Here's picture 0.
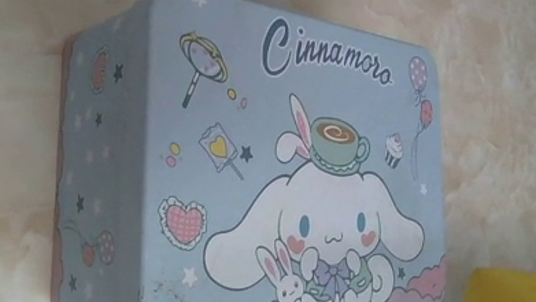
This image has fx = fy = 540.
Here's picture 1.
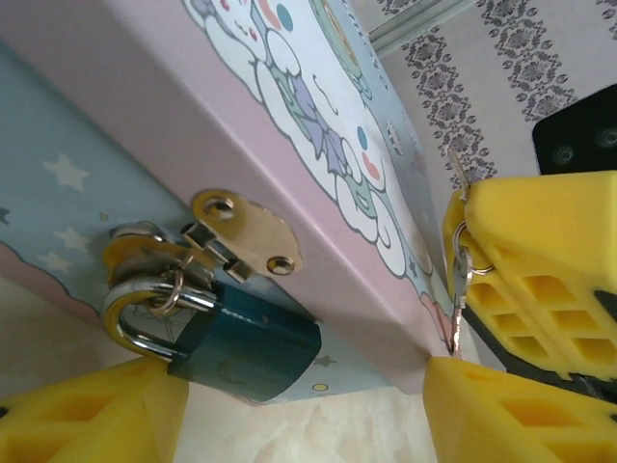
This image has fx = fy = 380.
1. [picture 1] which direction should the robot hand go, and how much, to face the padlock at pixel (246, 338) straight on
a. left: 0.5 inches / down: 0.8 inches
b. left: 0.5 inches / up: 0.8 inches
b
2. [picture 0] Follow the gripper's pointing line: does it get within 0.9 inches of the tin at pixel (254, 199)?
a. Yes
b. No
b
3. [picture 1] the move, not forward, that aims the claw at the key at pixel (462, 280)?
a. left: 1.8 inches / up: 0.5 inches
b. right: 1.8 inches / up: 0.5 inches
b
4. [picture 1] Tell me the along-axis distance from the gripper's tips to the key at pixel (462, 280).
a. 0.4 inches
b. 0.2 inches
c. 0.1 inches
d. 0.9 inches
d
